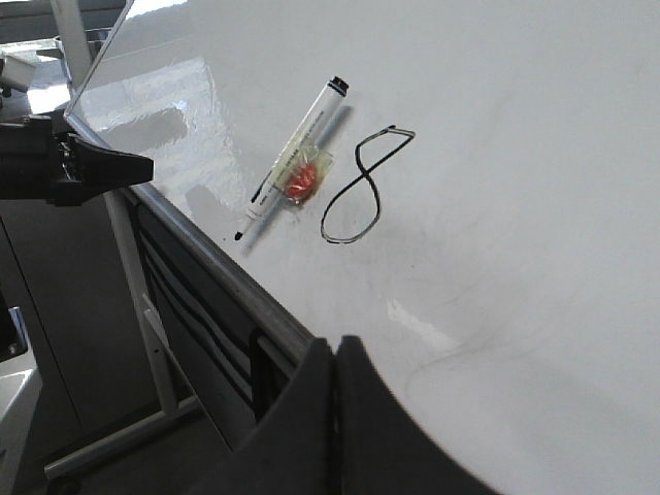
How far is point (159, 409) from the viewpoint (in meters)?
1.338

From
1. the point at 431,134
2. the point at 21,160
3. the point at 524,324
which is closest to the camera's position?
the point at 524,324

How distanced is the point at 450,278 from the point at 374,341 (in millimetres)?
56

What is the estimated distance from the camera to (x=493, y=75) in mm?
295

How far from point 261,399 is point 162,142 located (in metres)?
0.322

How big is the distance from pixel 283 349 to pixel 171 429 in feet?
3.988

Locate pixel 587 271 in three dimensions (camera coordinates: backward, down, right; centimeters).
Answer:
(-22.4, 1.5, 11.2)

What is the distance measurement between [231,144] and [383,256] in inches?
8.93

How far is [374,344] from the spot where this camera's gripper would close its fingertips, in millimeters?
170

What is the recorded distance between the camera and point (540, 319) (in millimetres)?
230

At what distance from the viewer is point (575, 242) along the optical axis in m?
0.232

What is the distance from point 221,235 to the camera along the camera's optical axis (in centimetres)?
42.4

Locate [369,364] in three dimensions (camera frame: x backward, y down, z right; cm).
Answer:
(-9.4, 2.4, 0.7)

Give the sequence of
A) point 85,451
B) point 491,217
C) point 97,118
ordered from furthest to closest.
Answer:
point 85,451, point 97,118, point 491,217

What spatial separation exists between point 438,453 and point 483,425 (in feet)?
0.589

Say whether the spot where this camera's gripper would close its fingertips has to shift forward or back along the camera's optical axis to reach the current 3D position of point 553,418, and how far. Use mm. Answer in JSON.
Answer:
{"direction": "forward", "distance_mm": 96}

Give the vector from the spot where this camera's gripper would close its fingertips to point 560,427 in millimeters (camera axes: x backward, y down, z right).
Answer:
(-93, 47, 93)

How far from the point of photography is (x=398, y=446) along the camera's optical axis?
70 millimetres

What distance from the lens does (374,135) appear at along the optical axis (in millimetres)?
342

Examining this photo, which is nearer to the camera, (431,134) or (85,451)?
(431,134)

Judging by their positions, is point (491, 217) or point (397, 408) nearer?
point (397, 408)

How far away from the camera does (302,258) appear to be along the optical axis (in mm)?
346

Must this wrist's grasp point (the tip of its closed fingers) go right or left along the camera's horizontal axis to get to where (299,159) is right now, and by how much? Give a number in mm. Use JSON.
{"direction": "left", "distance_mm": 25}

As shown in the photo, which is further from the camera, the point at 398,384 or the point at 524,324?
the point at 398,384

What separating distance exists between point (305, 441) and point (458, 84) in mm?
279

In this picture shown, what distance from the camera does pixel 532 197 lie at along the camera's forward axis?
0.253m

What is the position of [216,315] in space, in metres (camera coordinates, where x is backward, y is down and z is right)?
(-0.442, 0.068, -0.103)
